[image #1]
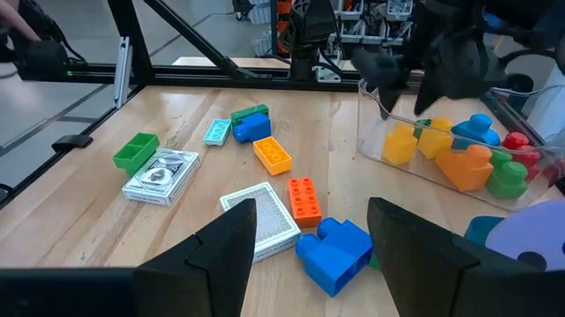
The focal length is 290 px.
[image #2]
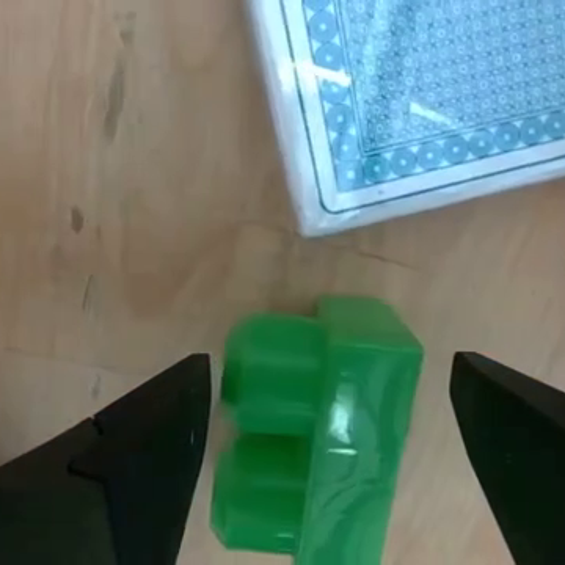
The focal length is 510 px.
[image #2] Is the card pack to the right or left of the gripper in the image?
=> right
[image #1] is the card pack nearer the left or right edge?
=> left
